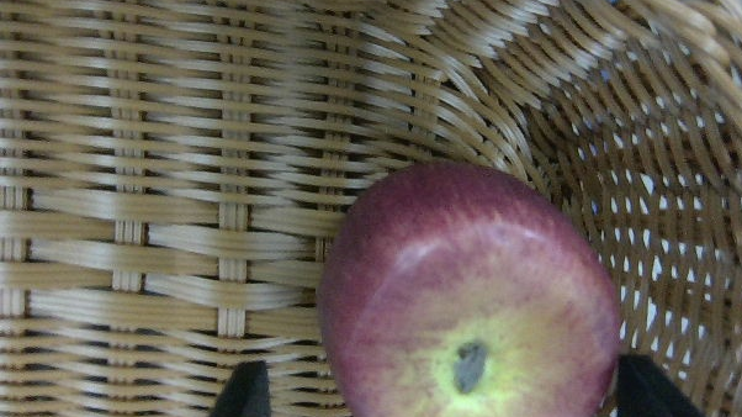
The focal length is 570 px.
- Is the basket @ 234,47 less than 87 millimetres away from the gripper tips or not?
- nope
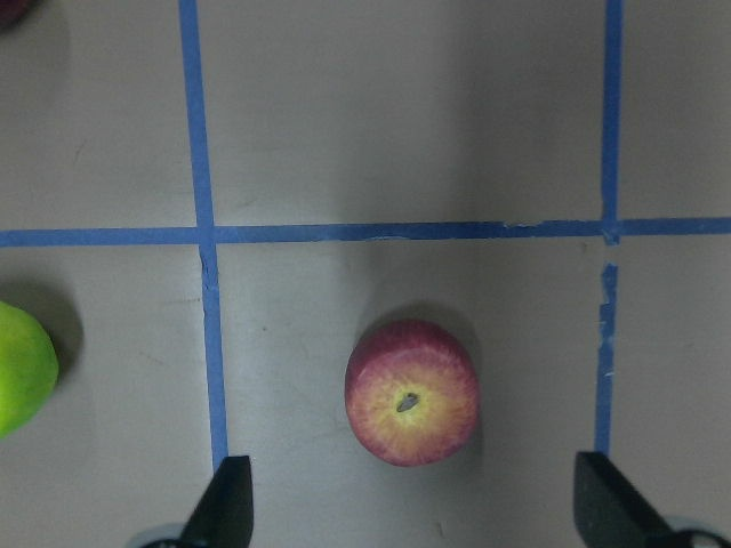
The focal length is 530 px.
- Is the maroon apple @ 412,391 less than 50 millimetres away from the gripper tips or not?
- nope
